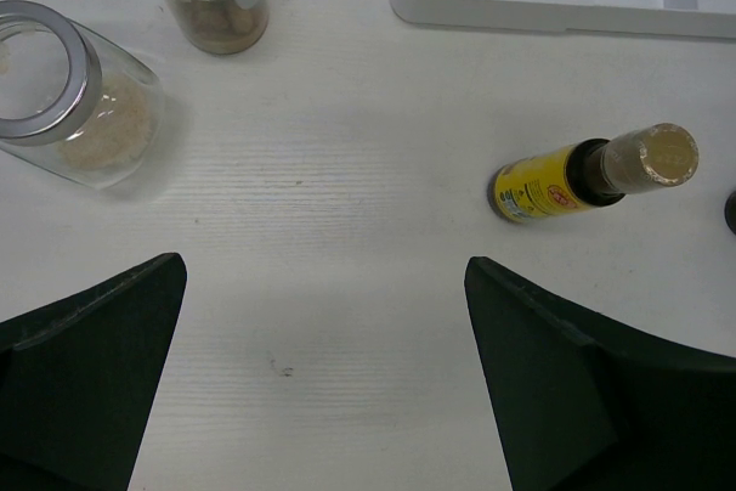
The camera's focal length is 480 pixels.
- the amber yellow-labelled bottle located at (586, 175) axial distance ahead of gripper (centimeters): 8.2
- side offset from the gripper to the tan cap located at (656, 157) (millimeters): right by 138
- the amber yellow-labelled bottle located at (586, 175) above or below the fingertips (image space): above
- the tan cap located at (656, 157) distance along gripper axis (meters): 0.062
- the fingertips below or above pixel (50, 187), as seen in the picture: below
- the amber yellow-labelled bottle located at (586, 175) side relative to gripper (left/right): right
